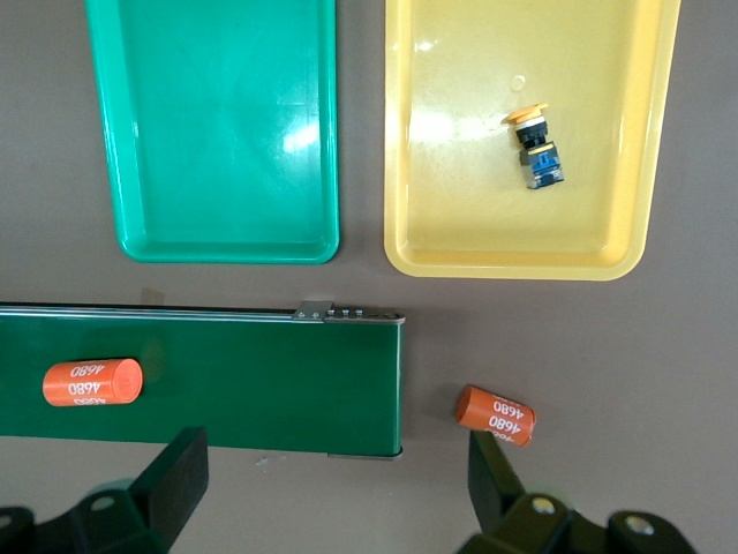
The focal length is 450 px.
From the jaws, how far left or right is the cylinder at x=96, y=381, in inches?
It comes to 10.8 in to the left.
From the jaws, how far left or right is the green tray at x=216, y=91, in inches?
It comes to 6.0 in to the left.
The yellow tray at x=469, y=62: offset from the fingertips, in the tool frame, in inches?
Move the gripper 4.4 in to the right, 9.5 in up and 12.3 in forward.
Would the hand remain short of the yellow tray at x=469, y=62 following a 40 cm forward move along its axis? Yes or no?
no
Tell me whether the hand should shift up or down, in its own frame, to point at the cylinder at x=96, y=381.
In the tool frame, pointing straight at the cylinder at x=96, y=381 requires the gripper to move down.
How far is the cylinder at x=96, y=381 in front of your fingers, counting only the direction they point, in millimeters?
About 292 mm along the axis.
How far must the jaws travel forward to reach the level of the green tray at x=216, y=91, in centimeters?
That'd be 34.1 cm.
